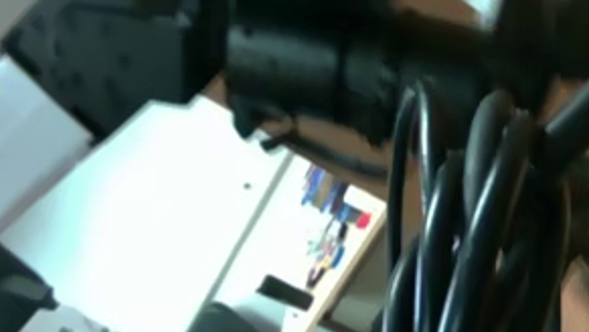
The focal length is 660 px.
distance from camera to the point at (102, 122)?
30.0 centimeters.

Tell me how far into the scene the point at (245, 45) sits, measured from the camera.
Around 27.7 centimeters.

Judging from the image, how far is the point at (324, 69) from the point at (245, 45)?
approx 3.4 centimeters

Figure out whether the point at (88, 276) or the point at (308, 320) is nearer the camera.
The point at (308, 320) is closer.

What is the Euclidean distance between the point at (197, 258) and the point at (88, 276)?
I'd say 44.1 centimeters.

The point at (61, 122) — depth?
Around 30.8 centimeters.

